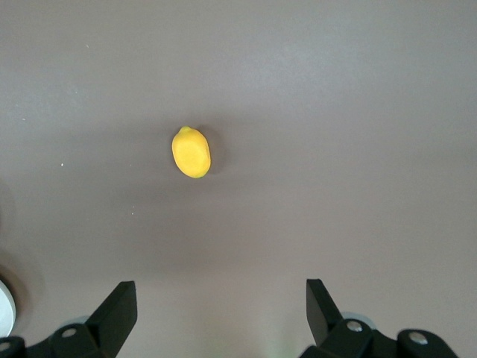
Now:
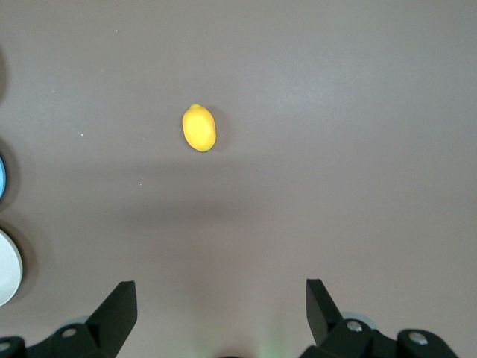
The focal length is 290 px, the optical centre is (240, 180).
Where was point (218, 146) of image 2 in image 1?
[213, 169]
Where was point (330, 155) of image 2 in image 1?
[336, 170]
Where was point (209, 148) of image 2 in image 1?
[203, 174]
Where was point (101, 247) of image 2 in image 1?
[97, 279]
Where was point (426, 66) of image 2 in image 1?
[440, 67]
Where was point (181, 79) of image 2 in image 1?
[166, 97]
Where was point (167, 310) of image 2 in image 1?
[173, 335]
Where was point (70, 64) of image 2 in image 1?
[38, 87]
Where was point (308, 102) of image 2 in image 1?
[309, 114]
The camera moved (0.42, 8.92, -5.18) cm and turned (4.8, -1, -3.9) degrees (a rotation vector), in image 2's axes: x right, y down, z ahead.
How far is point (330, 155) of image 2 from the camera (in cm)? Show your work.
Match in image 1: (336, 170)
Lens distortion: small
Corrected for the turn = (336, 170) rotated by (-4.8, 1, 3.9) degrees = (341, 201)
Parallax in y = 201 - 155 = 46 px
Pixels from centre = 201 - 180 = 21 px
Depth = (focal length · move down - pixels from centre · move ahead) / parallax = (290 · 8.92 - 21 · (-5.18)) / 46 = (2586.8 - (-108.78)) / 46 = 2695.58 / 46 = 58.6 cm
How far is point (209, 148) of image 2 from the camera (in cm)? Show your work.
Match in image 1: (203, 174)
Lens distortion: small
Corrected for the turn = (203, 174) rotated by (-4.8, 1, 3.9) degrees = (208, 196)
Parallax in y = 196 - 148 = 48 px
Pixels from centre = 196 - 180 = 16 px
Depth = (focal length · move down - pixels from centre · move ahead) / parallax = (290 · 8.92 - 16 · (-5.18)) / 48 = (2586.8 - (-82.88)) / 48 = 2669.68 / 48 = 55.6 cm
